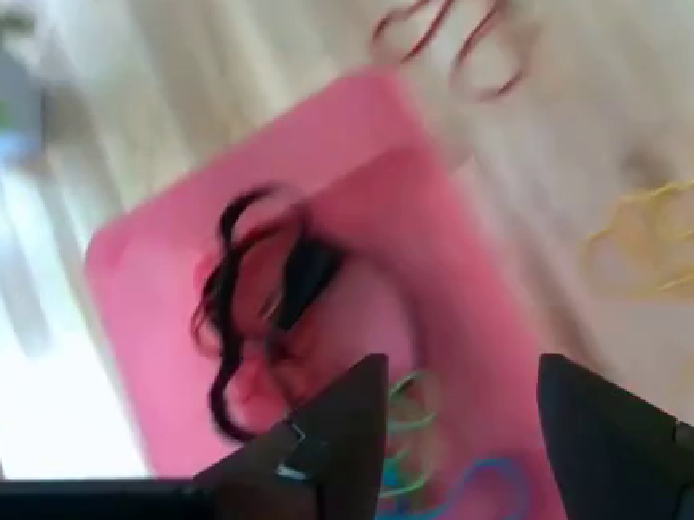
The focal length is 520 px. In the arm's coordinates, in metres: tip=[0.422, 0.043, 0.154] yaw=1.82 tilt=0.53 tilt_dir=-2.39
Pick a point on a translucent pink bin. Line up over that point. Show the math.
Translucent pink bin: pixel (347, 149)
Spot straight below the gripper: (536, 363)
Offset right in the picture: about -0.099 m
Offset up in the picture: about 0.119 m
Picture right, in the arm's axes = (cos(yaw), sin(yaw)) = (cos(1.82), sin(1.82)) = (-0.247, 0.969)
Picture up, in the arm's axes = (-sin(yaw), cos(yaw)) = (-0.969, -0.247)
Move = offset right * picture right + offset up * picture up = -0.099 * (-0.247, 0.969) + 0.119 * (-0.969, -0.247) = (-0.091, -0.125) m
Goal = tip + move = (0.422, 0.043) + (-0.091, -0.125) = (0.331, -0.082) m
Length of the move = sqrt((-0.091)^2 + (-0.125)^2) = 0.155 m
Lined up to begin with (within 0.02 m)? 0.155 >= 0.02, so no
